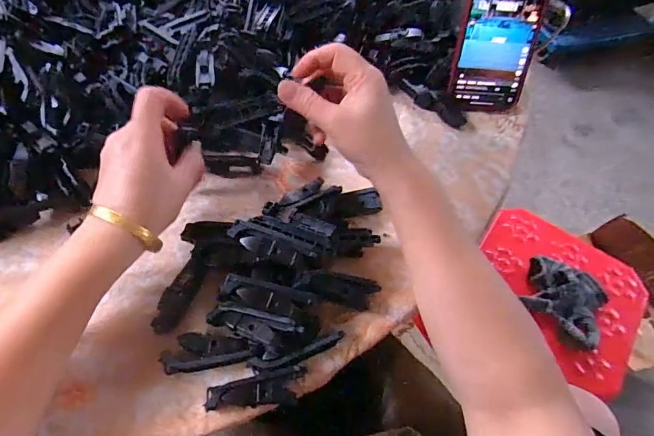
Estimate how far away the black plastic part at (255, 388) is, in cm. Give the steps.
Endpoints: (206, 399), (303, 377)
Actual size: about 7.2 cm
Size in pixels = sqrt((303 - 206)^2 + (399 - 377)^2) = 99 px
Focal length: about 400 px
Depth = focal length * actual size / size in pixels = 400 * 7.2 / 99 = 29.1 cm
